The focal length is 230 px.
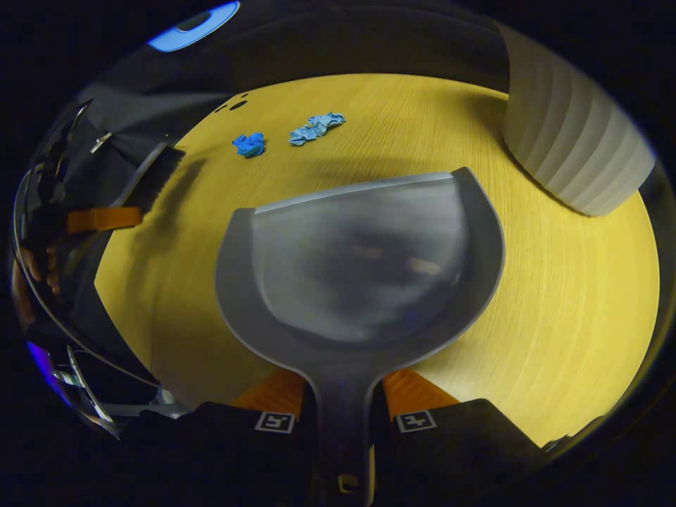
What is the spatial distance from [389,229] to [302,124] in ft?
0.852

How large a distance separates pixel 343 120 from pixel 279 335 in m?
0.301

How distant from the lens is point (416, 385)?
0.087 meters

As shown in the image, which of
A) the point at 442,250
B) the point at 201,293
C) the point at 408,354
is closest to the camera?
the point at 408,354

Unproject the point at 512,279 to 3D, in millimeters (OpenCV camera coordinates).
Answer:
(139, 23, 138)

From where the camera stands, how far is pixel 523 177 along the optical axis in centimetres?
17.1

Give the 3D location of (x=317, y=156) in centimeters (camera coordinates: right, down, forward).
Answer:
(-2.4, -13.1, 24.6)

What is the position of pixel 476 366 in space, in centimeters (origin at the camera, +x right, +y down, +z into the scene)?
(9.9, 9.1, 12.0)

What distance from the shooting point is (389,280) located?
15.0 centimetres

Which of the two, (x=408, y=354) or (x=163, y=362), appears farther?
(x=163, y=362)

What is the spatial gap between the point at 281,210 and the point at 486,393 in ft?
0.782

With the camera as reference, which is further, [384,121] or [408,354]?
[384,121]

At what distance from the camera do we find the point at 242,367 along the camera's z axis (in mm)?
165

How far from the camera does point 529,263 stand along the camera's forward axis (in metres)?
0.138

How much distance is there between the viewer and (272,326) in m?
0.144

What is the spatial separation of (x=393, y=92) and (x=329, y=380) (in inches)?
17.67

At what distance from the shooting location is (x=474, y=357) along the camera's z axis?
12.3cm

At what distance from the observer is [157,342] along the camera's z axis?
7.81 inches

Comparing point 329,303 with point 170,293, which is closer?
point 329,303

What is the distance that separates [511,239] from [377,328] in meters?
0.142

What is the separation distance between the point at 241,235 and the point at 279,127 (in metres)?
0.252

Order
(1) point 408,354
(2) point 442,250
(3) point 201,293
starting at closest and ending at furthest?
(1) point 408,354 < (2) point 442,250 < (3) point 201,293

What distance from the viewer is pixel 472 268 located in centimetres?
12.6
